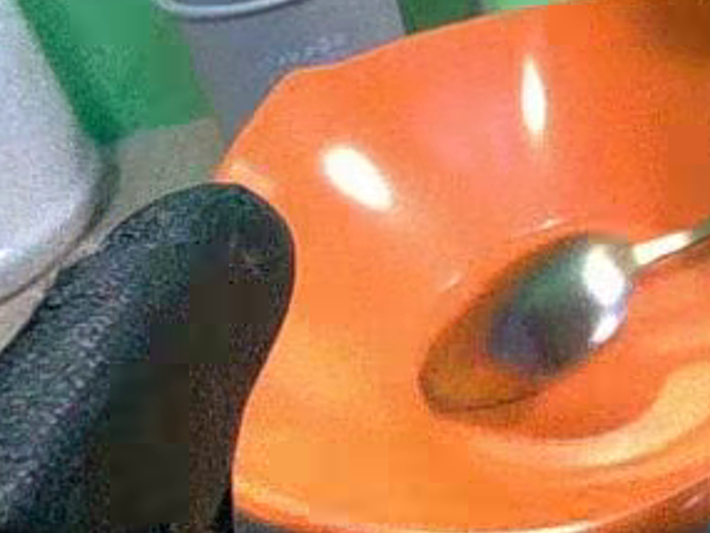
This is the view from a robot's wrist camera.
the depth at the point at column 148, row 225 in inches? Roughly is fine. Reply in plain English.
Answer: It's roughly 3 in from the lens.
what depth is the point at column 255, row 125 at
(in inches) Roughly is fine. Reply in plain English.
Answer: Roughly 11 in from the viewpoint.
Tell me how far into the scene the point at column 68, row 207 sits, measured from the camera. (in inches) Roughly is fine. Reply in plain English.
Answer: Depth: 15 in.
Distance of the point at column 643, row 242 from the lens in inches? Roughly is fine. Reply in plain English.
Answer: 10 in, roughly.
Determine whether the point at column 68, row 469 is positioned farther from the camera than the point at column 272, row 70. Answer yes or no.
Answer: no
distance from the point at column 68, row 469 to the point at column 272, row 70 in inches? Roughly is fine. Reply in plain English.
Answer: Best guess: 11 in.
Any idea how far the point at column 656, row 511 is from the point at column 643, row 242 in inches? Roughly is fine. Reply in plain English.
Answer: roughly 4 in
